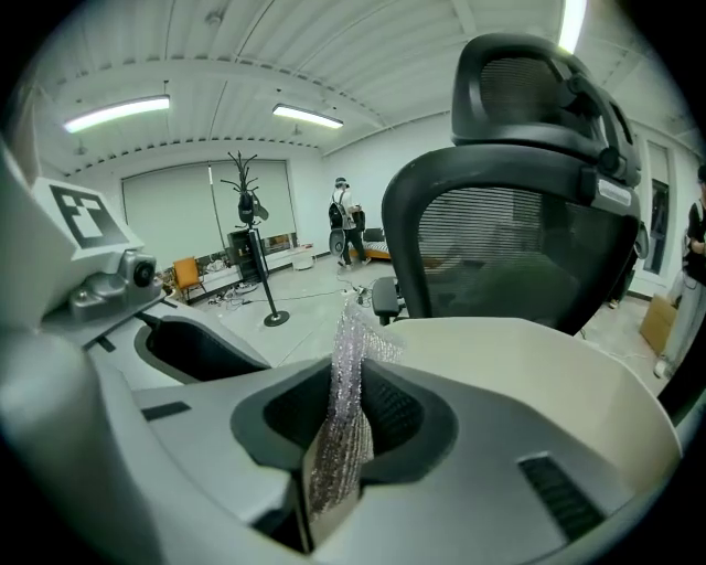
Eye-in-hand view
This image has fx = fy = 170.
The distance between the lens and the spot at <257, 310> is 2.0 m.
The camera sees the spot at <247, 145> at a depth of 2.4 m.
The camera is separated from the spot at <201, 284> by 2.5 m.
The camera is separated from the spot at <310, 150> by 3.4 m.
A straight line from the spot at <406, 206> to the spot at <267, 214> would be 1.7 m long.
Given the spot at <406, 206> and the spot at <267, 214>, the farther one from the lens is the spot at <267, 214>.
